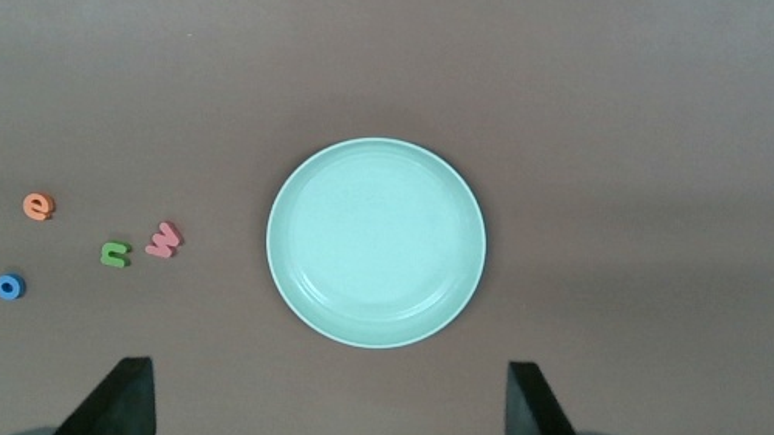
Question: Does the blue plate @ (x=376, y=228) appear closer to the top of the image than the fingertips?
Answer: Yes.

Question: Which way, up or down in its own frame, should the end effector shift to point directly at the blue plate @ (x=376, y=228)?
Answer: For pointing at the blue plate @ (x=376, y=228), the required vertical shift in the end effector's frame is down.

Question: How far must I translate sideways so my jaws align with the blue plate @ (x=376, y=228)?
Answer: Roughly 1.6 cm to the right for the blue plate @ (x=376, y=228).

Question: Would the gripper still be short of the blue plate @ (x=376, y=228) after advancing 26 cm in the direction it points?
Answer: yes

